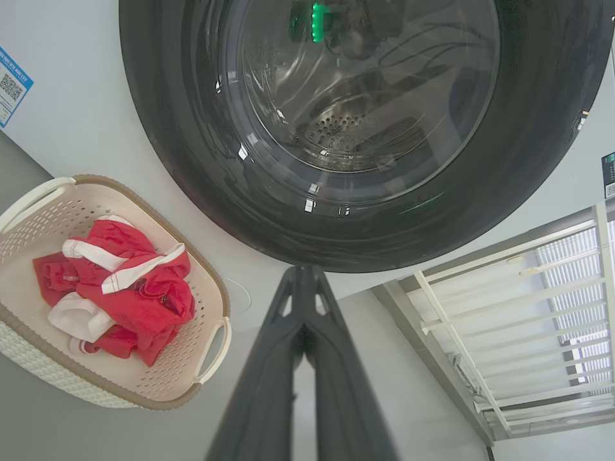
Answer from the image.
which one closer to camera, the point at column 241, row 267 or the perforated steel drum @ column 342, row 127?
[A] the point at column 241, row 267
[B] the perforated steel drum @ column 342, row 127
B
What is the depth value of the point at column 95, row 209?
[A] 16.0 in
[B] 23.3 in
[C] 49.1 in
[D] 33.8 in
A
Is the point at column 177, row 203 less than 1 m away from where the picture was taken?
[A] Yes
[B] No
A
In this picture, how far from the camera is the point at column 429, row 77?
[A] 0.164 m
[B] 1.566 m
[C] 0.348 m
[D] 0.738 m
C
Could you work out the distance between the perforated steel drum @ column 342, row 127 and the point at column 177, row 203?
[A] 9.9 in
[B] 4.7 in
A
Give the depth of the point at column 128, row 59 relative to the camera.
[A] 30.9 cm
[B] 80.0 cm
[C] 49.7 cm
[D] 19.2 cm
A
